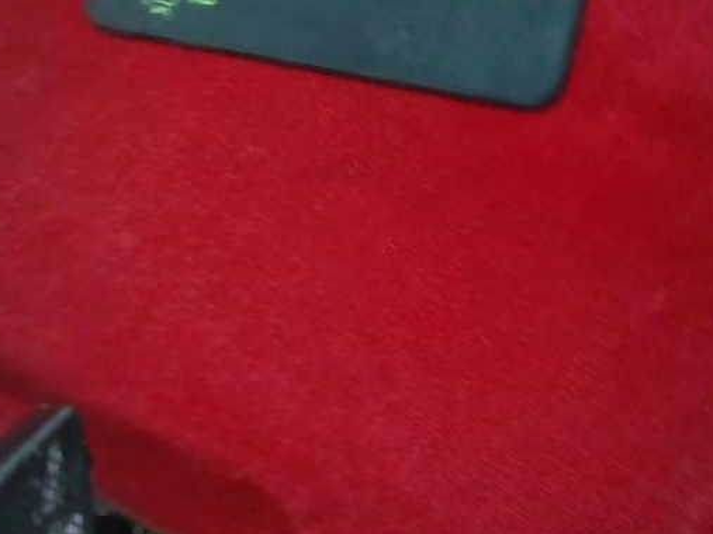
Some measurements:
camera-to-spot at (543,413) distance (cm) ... 34.0
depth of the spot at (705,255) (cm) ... 34.8
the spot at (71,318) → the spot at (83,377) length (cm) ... 2.7
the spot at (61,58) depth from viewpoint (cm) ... 41.6
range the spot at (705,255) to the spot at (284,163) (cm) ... 18.4
